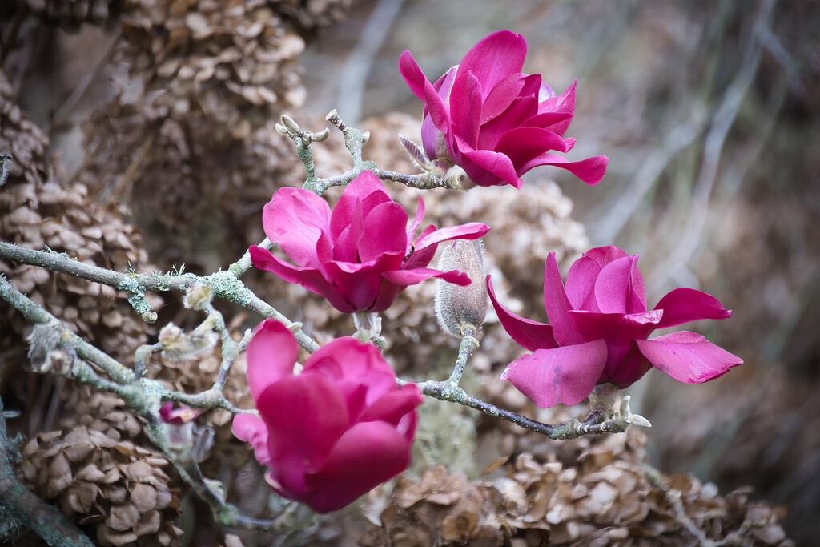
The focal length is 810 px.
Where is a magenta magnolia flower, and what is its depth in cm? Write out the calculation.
Location: (608, 331)
Edges: (509, 334), (730, 314)
Size in the image = √((730 − 509)² + (334 − 314)²) = 222 px
True size ≈ 11.3 cm
Distance from the camera = focal length × true size / size in the image = 810 × 11.3 / 222 = 41.2 cm
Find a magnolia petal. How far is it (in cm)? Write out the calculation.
Location: (302, 424)
Edges: (291, 489), (311, 374)
Size in the image = √((311 − 291)² + (489 − 374)²) = 117 px
True size ≈ 4.8 cm
Distance from the camera = focal length × true size / size in the image = 810 × 4.8 / 117 = 33.2 cm
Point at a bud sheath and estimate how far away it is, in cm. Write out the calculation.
Location: (459, 298)
Edges: (458, 336), (465, 239)
Size in the image = √((465 − 458)² + (336 − 239)²) = 97 px
True size ≈ 5.4 cm
Distance from the camera = focal length × true size / size in the image = 810 × 5.4 / 97 = 45.1 cm
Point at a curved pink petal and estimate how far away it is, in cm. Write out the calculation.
Location: (356, 466)
Edges: (307, 504), (399, 433)
Size in the image = √((399 − 307)² + (504 − 433)²) = 116 px
True size ≈ 4.7 cm
Distance from the camera = focal length × true size / size in the image = 810 × 4.7 / 116 = 32.8 cm
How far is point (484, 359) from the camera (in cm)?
59.8
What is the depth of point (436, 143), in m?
0.449
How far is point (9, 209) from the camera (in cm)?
46.7
